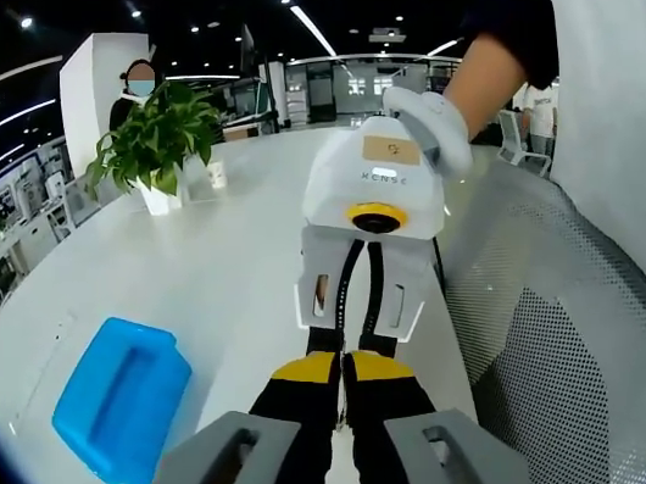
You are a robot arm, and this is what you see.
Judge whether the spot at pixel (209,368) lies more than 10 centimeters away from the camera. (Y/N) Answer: Y
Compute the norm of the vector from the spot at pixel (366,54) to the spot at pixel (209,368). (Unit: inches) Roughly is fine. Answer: It's about 238 inches.
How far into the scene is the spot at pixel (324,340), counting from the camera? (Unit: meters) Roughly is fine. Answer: The camera is 0.15 meters from the spot at pixel (324,340).
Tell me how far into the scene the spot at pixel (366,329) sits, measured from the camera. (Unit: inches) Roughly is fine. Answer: The spot at pixel (366,329) sits about 6 inches away.
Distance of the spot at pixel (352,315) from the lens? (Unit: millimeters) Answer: 270 millimeters from the camera.
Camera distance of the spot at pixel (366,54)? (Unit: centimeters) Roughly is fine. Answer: I'd estimate 447 centimeters.
